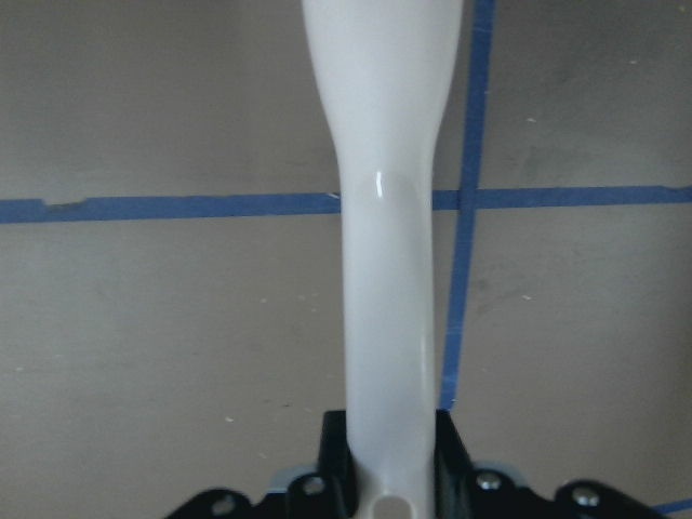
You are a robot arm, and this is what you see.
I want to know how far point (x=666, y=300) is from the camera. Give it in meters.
Around 0.300 meters.
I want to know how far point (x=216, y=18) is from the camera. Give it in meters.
Around 0.197 meters.
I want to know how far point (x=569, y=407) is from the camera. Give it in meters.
Around 0.311 meters.
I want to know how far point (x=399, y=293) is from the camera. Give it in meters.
Around 0.121 meters.
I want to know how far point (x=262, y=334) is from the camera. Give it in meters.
Around 0.247 meters.
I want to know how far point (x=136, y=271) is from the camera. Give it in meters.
Around 0.223 meters.
